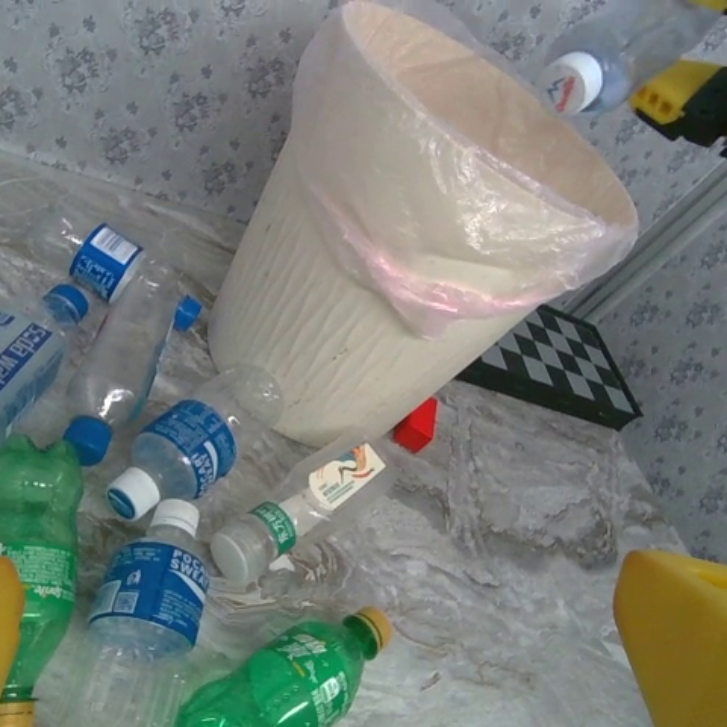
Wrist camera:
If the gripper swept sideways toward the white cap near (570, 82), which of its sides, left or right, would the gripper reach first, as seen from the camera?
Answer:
Left.
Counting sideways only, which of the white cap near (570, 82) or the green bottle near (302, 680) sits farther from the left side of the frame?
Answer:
The white cap.
